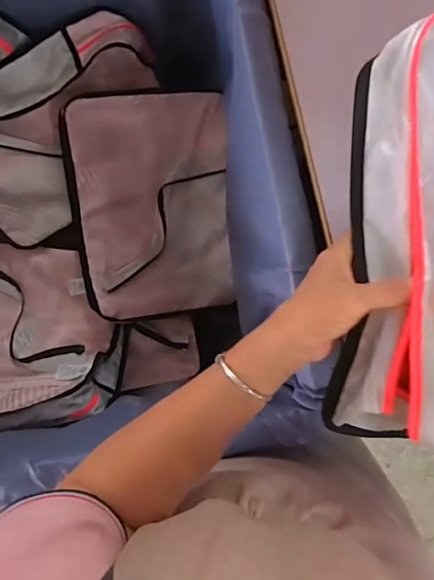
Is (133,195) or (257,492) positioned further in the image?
(133,195)

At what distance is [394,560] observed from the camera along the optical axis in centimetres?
34.2

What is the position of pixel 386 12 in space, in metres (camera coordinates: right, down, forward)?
(0.260, -0.424, 0.662)

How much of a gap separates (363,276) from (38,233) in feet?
2.724

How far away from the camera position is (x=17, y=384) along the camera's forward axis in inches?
33.27

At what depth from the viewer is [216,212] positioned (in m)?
1.015

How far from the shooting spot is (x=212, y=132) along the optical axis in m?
0.948

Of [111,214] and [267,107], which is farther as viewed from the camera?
[111,214]

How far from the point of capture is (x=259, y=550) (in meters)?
0.250

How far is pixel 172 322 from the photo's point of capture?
3.357ft

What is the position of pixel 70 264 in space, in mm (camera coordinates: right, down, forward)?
(-349, -60, 1027)

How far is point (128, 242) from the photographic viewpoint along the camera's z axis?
0.953 metres

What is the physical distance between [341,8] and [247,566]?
74.7cm

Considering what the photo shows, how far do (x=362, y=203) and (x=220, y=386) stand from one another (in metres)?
0.191

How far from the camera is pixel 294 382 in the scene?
1.780 ft

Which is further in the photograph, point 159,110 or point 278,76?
point 159,110

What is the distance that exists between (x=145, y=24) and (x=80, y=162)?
1.044 feet

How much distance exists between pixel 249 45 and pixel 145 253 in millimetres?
530

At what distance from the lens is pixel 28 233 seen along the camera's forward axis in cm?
97.1

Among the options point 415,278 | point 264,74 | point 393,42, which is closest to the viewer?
point 415,278

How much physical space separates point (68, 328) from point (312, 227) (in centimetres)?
67.0

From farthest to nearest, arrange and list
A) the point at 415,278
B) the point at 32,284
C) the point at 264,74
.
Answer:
1. the point at 32,284
2. the point at 264,74
3. the point at 415,278

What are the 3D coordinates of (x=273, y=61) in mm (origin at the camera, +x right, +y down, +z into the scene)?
(71, -288, 544)
